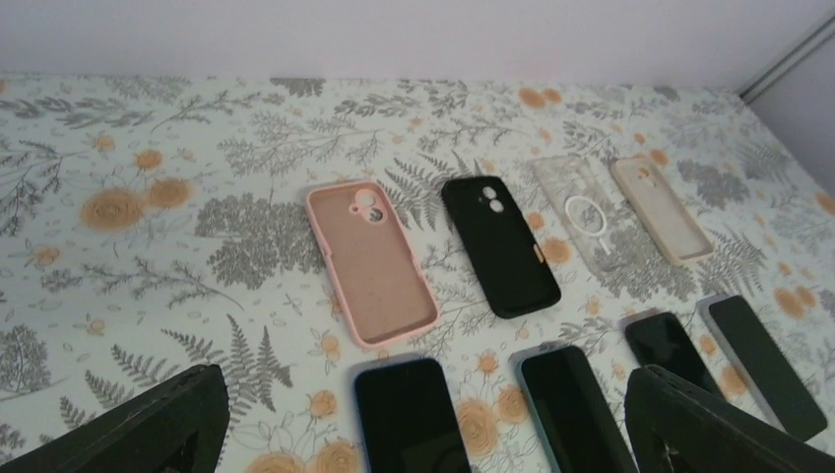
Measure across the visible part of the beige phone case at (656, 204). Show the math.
Physical span: about 15.6 cm
Opposite edges: (625, 159), (695, 260)
Apparent span = sqrt((695 - 625)^2 + (260 - 159)^2) = 123 px
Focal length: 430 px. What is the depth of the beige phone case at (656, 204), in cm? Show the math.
Distance from the camera = focal length * physical span / apparent span = 430 * 15.6 / 123 = 54.5 cm
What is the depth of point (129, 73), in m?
0.398
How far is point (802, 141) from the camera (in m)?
0.764
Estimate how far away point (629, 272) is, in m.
0.465
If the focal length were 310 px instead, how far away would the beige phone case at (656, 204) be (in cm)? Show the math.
Distance from the camera = focal length * physical span / apparent span = 310 * 15.6 / 123 = 39.3 cm
